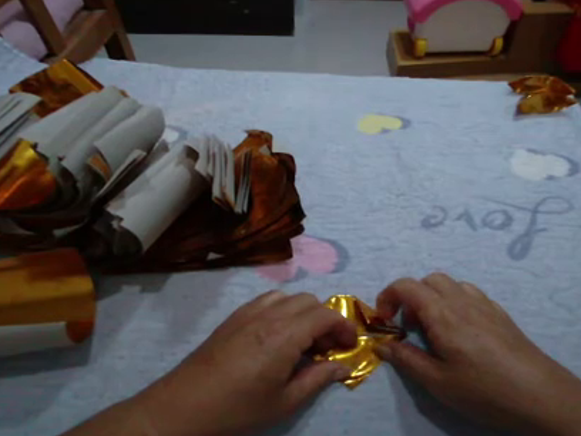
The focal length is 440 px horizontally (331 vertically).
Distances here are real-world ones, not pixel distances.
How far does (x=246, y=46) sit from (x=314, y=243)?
5.816 feet

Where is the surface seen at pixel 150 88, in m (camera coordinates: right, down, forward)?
(-0.172, -0.214, 0.540)

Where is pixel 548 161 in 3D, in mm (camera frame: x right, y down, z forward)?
(270, -79, 444)

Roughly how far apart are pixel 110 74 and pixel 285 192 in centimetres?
38.3

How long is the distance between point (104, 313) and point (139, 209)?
113 mm

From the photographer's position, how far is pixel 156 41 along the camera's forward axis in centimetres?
167.8

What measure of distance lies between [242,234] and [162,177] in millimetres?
86

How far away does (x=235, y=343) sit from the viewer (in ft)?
0.847

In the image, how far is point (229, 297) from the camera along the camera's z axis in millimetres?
342

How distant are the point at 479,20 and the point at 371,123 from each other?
656 millimetres

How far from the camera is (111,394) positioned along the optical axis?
29.6cm

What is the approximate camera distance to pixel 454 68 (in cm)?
101.7

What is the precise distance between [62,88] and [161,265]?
9.08 inches

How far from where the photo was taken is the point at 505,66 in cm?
98.4

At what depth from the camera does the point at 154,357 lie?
31.1 centimetres

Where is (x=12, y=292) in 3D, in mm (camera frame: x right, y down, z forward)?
(-203, 71, 341)

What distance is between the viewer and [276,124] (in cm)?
48.8

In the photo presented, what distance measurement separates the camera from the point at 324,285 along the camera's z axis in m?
0.347
